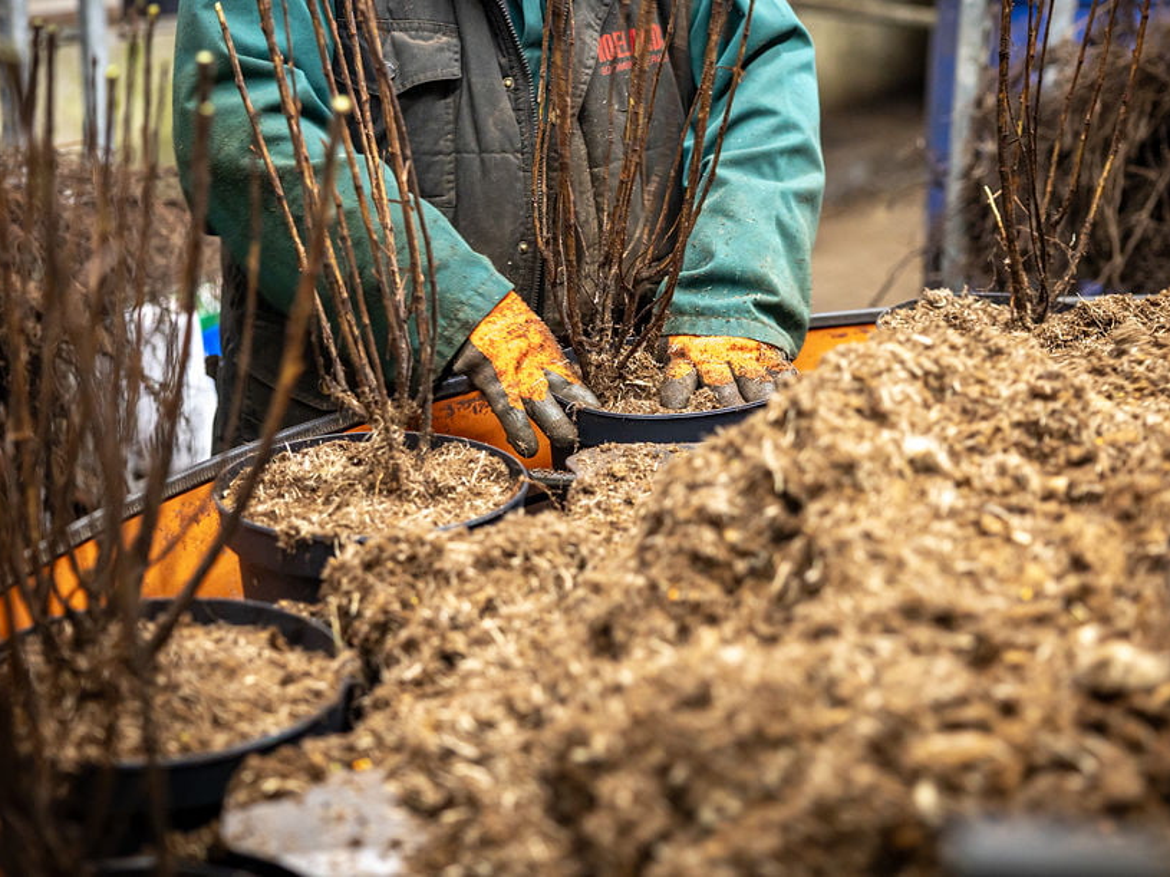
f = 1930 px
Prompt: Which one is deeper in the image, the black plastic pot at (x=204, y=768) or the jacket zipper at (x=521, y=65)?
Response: My answer is the jacket zipper.

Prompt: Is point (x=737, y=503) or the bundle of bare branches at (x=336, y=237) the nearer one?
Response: Point (x=737, y=503) is nearer.

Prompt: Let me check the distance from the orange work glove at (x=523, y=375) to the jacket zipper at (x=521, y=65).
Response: That's roughly 0.45 m.

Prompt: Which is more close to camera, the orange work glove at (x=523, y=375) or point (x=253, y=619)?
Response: point (x=253, y=619)

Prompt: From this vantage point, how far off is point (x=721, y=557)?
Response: Close to 1.64 m.

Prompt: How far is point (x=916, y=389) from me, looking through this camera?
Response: Roughly 1.71 m from the viewpoint.

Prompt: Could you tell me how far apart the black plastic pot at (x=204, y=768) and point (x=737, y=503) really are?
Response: It's about 0.50 m.

